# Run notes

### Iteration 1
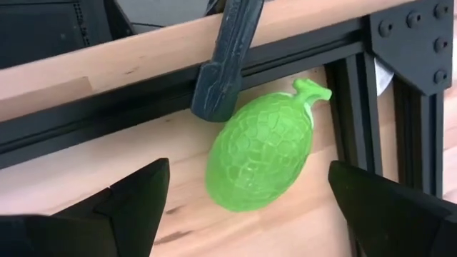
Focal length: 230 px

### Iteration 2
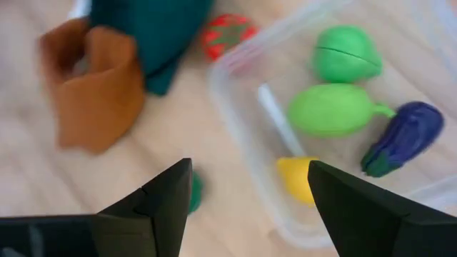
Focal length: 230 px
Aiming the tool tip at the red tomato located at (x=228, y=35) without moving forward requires 0.01 m left and 0.06 m up.
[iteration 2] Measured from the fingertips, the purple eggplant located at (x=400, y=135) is 0.16 m away.
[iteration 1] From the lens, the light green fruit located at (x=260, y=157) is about 0.12 m away.
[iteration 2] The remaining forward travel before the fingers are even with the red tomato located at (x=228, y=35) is 0.14 m.
